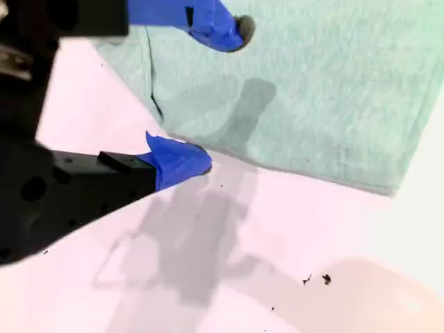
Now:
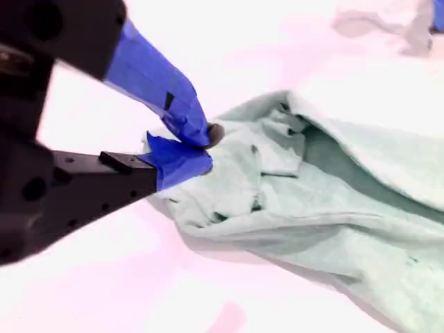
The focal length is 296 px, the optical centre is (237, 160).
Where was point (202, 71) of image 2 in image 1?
out of view
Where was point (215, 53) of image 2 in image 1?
out of view
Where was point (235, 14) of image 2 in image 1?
out of view
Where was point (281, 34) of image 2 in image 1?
out of view
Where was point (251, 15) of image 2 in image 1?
out of view
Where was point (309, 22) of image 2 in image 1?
out of view
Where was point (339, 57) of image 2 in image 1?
out of view
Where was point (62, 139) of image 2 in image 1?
out of view
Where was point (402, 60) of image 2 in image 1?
out of view
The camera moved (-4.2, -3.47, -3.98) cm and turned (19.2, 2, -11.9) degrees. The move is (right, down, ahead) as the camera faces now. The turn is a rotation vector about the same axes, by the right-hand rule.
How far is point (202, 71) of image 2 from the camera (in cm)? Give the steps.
Same point in image 1: out of view, so can't triangulate
Depth: about 35.2 cm
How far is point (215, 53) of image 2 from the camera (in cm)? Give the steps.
Same point in image 1: out of view, so can't triangulate
Depth: about 36.8 cm
